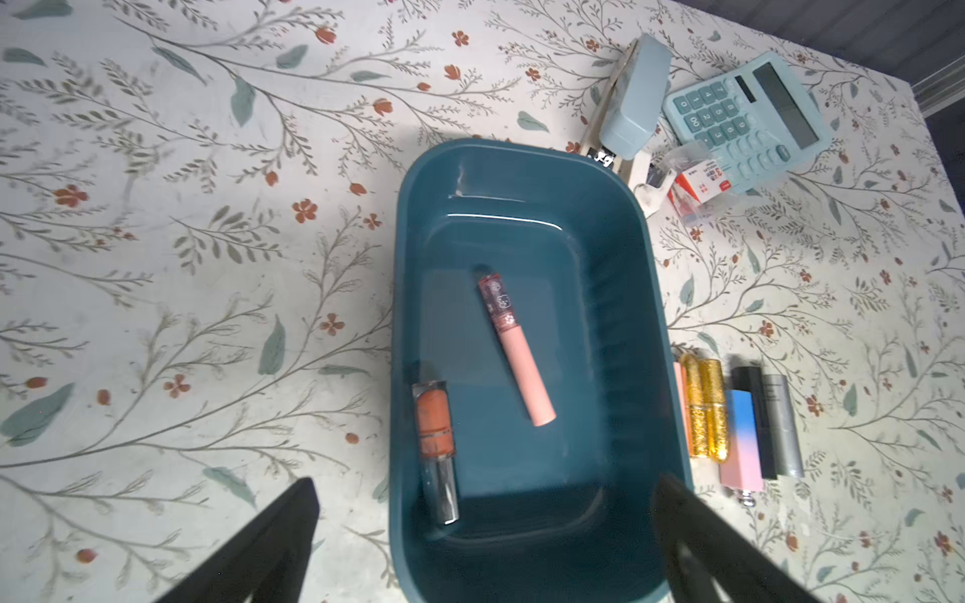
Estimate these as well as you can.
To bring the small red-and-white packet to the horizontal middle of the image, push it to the left.
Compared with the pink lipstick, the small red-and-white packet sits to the right in the photo.
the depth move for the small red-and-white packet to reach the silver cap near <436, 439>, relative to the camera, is closer
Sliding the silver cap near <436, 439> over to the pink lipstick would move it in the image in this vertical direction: up.
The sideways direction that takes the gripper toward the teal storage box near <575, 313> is right.
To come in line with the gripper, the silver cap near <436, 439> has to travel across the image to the right.
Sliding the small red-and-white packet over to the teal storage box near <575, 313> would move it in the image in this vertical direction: down.
